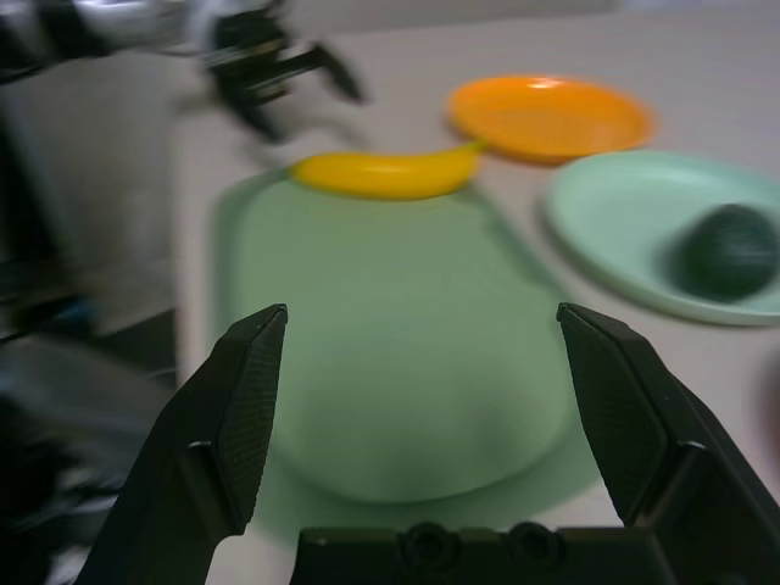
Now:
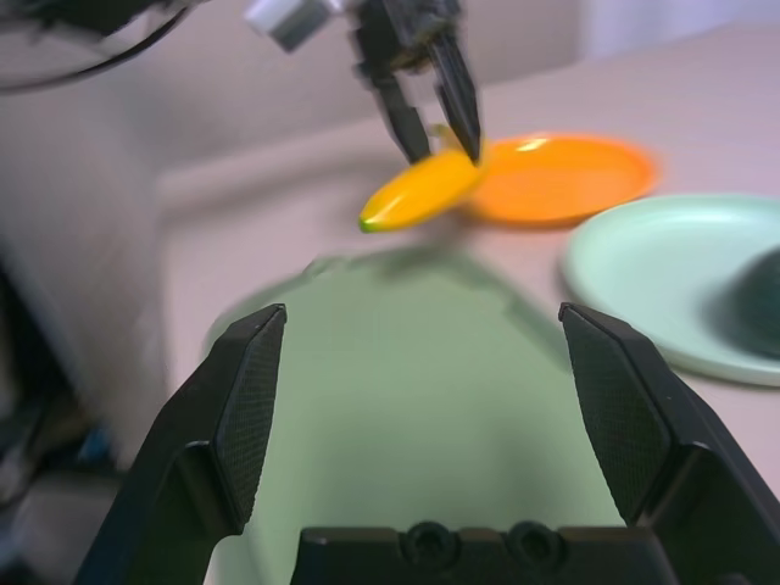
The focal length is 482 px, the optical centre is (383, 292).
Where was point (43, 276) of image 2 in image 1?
[38, 141]
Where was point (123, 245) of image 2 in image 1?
[122, 123]
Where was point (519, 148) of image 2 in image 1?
[530, 84]
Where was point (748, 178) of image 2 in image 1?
[732, 147]
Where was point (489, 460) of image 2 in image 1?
[448, 346]
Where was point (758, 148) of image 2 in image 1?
[750, 120]
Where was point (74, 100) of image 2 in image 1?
out of view
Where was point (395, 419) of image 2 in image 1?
[373, 305]
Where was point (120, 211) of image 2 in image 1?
[121, 86]
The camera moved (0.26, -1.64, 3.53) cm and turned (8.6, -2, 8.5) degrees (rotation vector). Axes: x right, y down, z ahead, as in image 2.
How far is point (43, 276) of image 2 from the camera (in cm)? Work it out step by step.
Match in image 1: (38, 141)
Lens distortion: small
Corrected for the turn = (38, 141) rotated by (-8.6, 2, -8.5) degrees = (59, 268)
Disparity in x = 59 - 43 = 16 px
Pixels from centre = 59 - 383 = -324 px
Depth = (focal length * move right - pixels from centre * move ahead) / disparity = (482 * 0.26 - (-324) * 3.53) / 16 = (125.32 - (-1143.72)) / 16 = 1269.04 / 16 = 79.3 cm
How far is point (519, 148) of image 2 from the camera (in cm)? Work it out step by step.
Match in image 1: (530, 84)
Lens distortion: small
Corrected for the turn = (530, 84) rotated by (-8.6, 2, -8.5) degrees = (514, 144)
Disparity in x = 514 - 519 = -5 px, too small to triangulate
Depth by eye: about 53.0 cm
